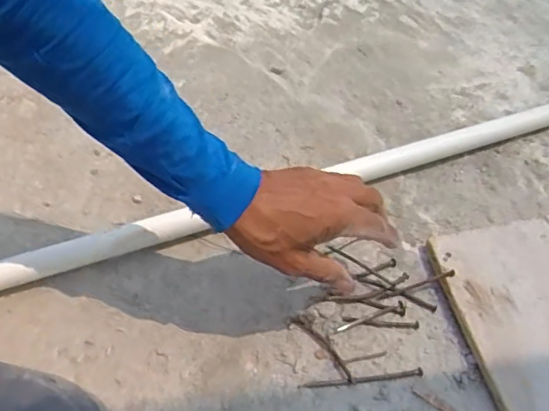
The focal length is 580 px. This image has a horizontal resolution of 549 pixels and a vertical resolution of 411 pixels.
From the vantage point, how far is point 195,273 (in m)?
0.540

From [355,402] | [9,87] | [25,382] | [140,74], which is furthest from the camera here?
[9,87]

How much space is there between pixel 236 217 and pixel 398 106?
0.377 m

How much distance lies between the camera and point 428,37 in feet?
2.658

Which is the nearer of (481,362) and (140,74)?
(140,74)

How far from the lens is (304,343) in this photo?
0.509 metres

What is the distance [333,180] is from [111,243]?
0.721ft

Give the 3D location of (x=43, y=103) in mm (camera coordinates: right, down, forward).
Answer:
(-263, -116, 661)

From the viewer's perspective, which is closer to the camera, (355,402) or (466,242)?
(355,402)

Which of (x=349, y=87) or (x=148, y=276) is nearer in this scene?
(x=148, y=276)

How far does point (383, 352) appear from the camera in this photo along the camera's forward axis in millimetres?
510

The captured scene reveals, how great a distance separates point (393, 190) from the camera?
629mm

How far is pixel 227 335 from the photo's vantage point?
0.507 metres

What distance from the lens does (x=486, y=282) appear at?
0.540 m

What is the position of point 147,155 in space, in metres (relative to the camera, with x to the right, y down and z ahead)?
(-0.085, -0.034, 0.391)

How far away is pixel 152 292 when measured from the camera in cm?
52.6

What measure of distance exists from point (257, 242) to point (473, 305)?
22.8 centimetres

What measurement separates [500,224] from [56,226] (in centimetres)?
44.2

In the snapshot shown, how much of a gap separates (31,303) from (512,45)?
2.295 feet

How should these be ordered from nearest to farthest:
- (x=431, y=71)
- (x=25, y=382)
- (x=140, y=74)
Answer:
1. (x=140, y=74)
2. (x=25, y=382)
3. (x=431, y=71)

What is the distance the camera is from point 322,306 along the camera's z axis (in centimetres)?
52.7

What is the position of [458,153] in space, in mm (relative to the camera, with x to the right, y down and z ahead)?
(208, -59, 658)

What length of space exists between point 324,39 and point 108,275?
44.3 centimetres
